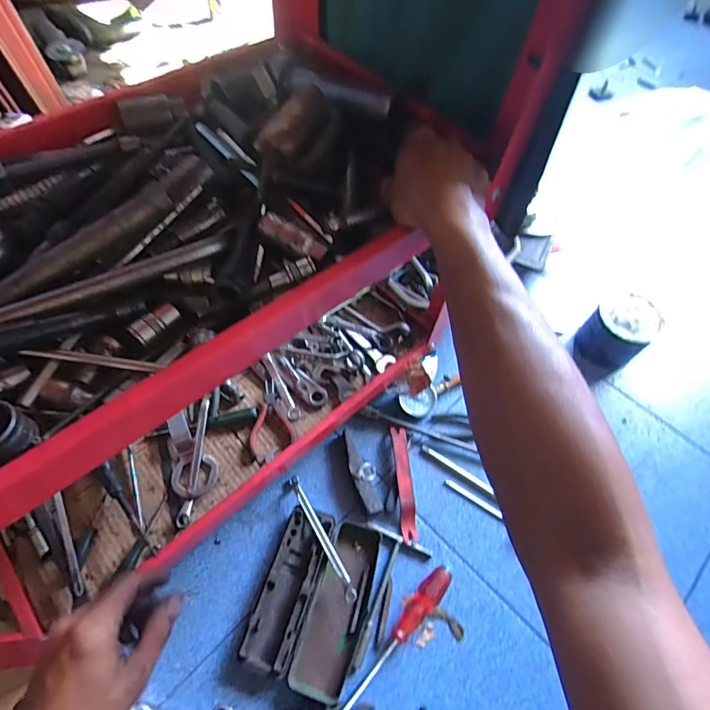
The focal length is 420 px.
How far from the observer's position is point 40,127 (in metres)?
0.414

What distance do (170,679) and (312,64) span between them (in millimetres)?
789

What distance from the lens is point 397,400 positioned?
2.272 feet

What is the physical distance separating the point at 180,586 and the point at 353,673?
25.1 cm

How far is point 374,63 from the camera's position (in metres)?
0.476

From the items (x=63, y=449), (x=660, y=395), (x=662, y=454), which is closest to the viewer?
(x=63, y=449)

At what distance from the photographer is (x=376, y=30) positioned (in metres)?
0.455

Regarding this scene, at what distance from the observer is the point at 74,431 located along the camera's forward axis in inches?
9.91

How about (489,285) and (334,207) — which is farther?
(334,207)

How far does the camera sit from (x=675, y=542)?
0.621 m

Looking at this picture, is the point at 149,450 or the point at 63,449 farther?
the point at 149,450

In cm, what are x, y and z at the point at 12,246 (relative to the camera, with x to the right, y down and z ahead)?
(-27.8, -8.9, 34.3)

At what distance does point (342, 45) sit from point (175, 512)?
0.616 metres

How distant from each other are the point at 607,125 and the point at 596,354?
911 mm

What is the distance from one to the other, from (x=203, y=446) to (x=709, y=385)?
0.862 m

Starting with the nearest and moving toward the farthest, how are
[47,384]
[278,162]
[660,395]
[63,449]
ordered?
1. [63,449]
2. [47,384]
3. [278,162]
4. [660,395]

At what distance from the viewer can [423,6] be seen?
16.06 inches

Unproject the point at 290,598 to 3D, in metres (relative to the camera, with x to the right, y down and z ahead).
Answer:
(-0.085, 0.323, 0.562)

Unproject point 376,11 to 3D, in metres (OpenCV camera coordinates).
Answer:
(0.023, -0.363, 0.446)

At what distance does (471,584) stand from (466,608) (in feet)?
0.096

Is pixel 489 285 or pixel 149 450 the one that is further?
pixel 149 450

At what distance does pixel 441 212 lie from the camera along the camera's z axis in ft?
1.013

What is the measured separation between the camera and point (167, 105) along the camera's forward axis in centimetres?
44.9
